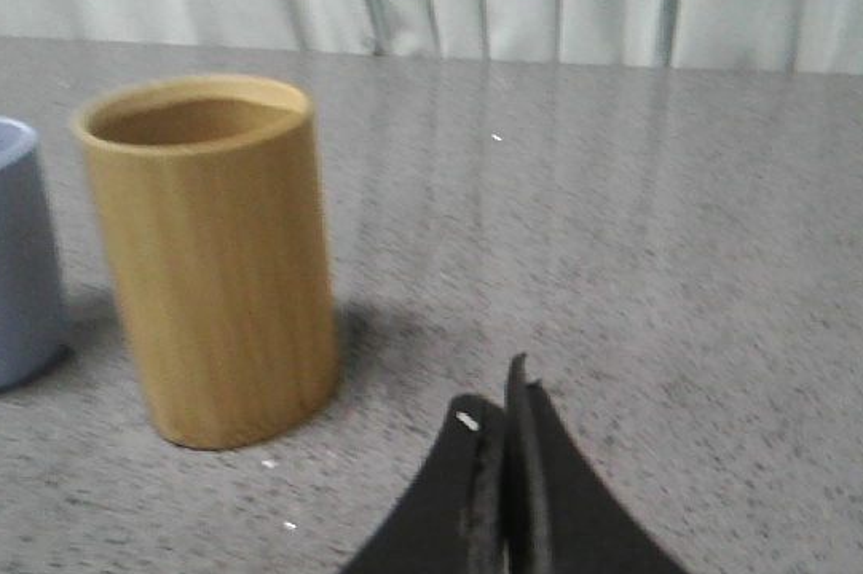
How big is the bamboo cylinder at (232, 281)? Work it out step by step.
Physical span: about 14.8 cm
Edges: (184, 79), (270, 435)
Apparent span = sqrt((270 - 184)^2 + (435 - 79)^2) = 366 px
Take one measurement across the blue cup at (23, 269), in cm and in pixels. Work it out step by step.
Physical span: about 11.2 cm
Edges: (23, 123), (23, 380)
Apparent span = 380 - 123 = 257 px
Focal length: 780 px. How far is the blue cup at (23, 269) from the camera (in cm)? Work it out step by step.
Distance from the camera = focal length * physical span / apparent span = 780 * 11.2 / 257 = 34.0 cm
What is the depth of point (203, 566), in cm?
26.7
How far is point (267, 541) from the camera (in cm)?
27.6
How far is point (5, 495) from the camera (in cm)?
29.5
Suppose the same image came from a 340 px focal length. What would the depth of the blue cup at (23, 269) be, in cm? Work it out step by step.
Distance from the camera = focal length * physical span / apparent span = 340 * 11.2 / 257 = 14.8 cm
